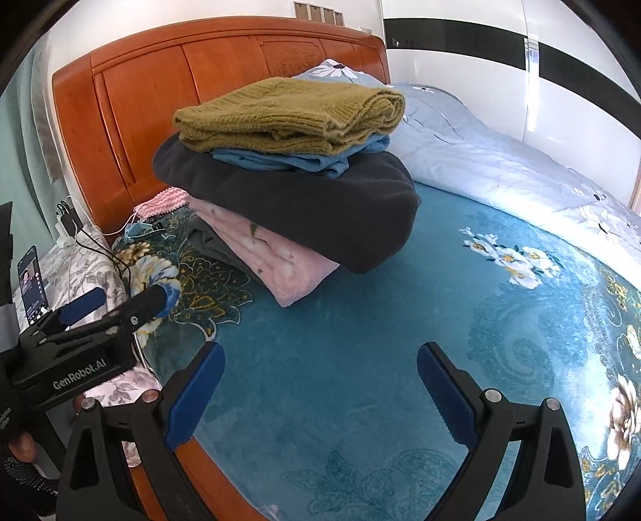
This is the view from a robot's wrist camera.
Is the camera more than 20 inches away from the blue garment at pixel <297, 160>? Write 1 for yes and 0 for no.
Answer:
0
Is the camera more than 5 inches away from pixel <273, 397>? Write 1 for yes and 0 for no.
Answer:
1
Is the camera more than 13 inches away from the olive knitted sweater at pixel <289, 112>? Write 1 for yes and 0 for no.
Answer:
0
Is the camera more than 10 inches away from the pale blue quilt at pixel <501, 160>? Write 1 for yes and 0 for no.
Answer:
1
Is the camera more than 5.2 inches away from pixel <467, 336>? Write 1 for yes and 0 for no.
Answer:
1
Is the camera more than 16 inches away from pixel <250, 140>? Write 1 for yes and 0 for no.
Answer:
0
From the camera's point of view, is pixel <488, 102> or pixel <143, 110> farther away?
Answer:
Looks like pixel <488, 102>.
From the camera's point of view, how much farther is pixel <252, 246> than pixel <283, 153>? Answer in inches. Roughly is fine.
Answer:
3 inches behind.
